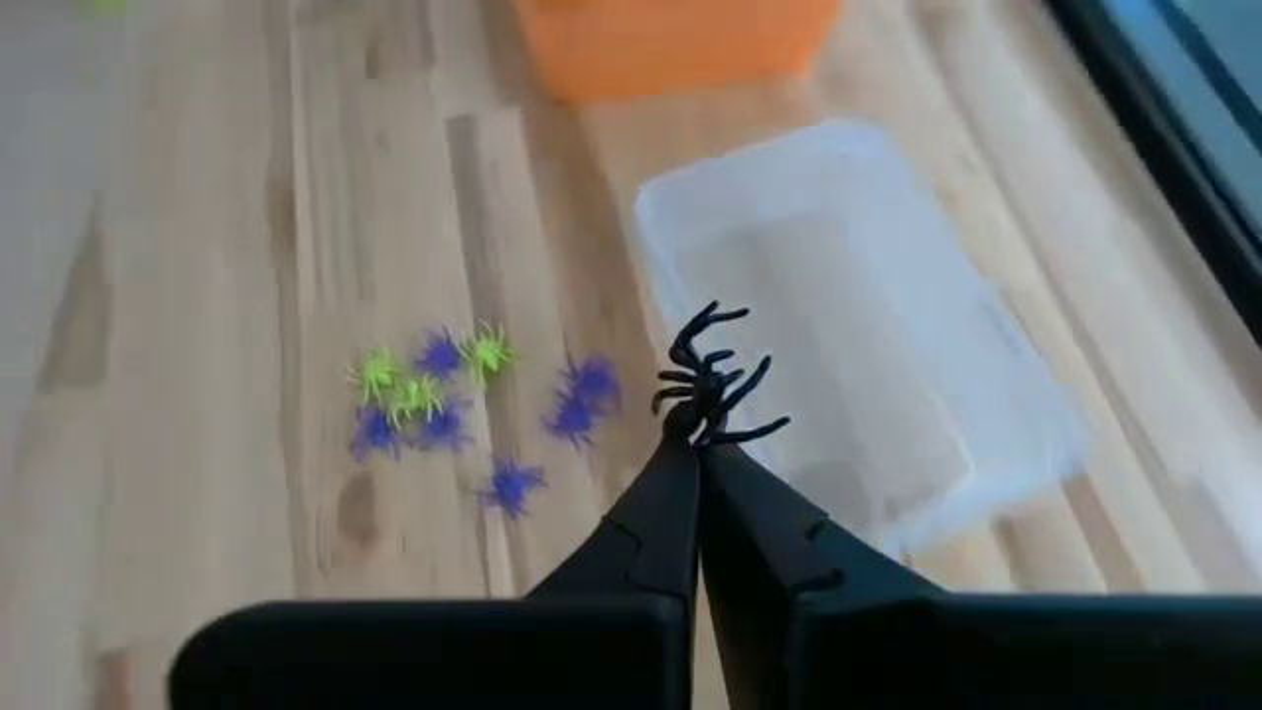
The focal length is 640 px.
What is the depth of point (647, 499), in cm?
7.9
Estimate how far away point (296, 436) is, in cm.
30.5
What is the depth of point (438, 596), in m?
0.28
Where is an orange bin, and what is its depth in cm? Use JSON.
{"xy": [616, 48], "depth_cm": 35.2}
